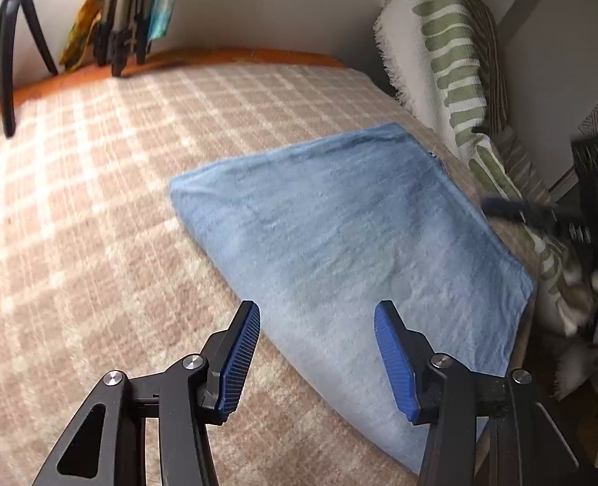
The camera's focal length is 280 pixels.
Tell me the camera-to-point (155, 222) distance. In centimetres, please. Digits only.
21.0

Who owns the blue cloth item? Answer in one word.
Unknown

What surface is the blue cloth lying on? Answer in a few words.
A beige and white checked cover

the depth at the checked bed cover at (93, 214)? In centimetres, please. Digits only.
19.5

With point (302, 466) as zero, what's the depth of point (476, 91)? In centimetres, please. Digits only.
28.8

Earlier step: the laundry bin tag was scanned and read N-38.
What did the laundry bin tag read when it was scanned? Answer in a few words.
It read N-38

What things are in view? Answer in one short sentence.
A blue cloth item, a checked cover, a green-and-white throw, black gripper fingers with blue pads, and some dark legs at the top.

